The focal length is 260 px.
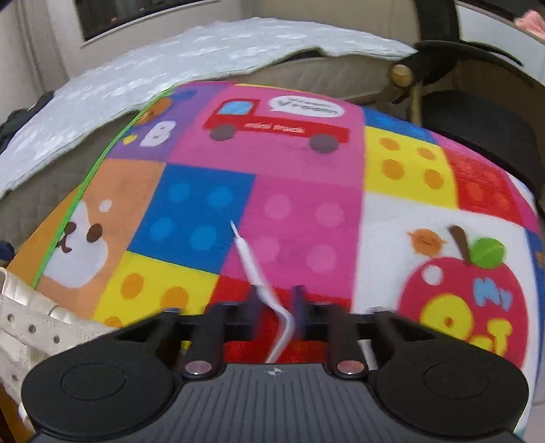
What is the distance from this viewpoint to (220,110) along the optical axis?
25.8cm

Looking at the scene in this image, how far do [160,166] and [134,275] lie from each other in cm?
10.7

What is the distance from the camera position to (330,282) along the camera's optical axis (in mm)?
142

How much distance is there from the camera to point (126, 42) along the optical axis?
66.23 inches

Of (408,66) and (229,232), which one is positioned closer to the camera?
(229,232)

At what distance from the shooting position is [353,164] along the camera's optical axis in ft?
0.664

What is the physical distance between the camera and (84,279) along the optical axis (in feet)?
0.538

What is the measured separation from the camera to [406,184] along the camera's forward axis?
0.615ft

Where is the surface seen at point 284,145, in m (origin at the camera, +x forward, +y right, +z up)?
(0.220, 0.010, 0.067)

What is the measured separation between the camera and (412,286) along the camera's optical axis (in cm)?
13.2

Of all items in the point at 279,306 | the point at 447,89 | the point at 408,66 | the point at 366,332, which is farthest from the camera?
the point at 447,89

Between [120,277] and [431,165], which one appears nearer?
[120,277]

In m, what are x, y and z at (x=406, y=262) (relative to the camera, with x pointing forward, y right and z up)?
(0.142, 0.082, -0.025)

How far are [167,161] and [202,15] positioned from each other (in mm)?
2644

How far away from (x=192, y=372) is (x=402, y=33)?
124.8cm

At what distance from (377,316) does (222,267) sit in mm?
106

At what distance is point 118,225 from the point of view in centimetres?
19.2

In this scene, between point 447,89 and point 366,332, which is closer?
point 366,332

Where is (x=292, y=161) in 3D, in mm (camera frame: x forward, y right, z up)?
(209, 17, 50)

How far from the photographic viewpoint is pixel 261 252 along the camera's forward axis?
16.5 cm

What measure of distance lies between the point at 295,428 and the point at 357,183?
0.584 feet

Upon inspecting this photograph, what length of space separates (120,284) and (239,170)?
129 mm

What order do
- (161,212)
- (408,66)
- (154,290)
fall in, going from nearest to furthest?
1. (154,290)
2. (161,212)
3. (408,66)
